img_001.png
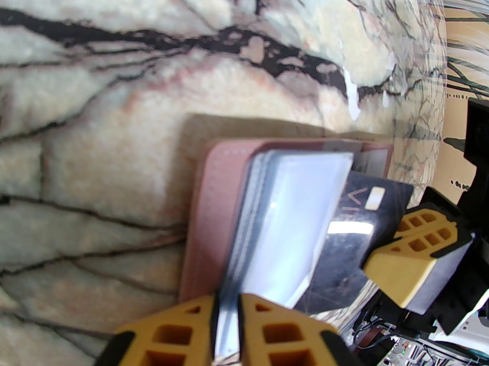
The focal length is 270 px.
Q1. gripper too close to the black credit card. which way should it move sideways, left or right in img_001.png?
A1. left

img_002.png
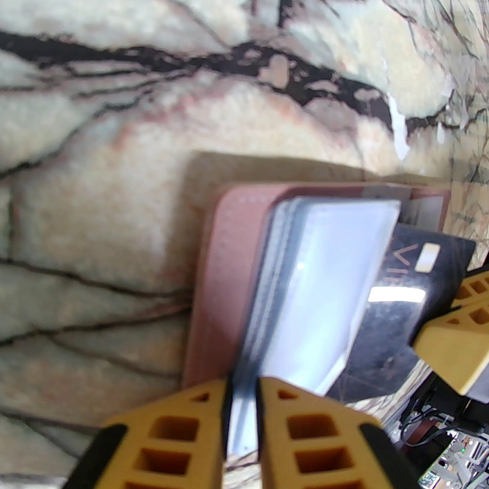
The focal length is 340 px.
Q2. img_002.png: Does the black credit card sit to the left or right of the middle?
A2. right

